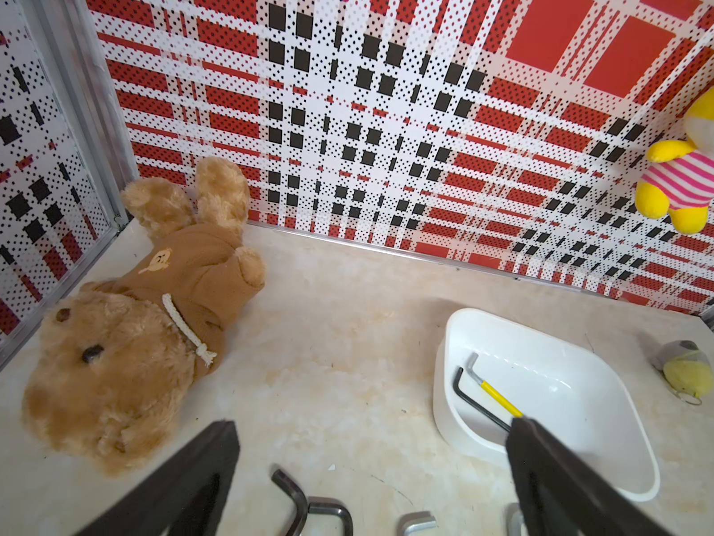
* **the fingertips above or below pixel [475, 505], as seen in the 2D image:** above
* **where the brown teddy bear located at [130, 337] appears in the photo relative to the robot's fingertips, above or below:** above
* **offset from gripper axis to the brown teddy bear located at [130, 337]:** left: 0.196 m / down: 0.072 m
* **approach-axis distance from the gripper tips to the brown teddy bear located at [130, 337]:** 0.131 m
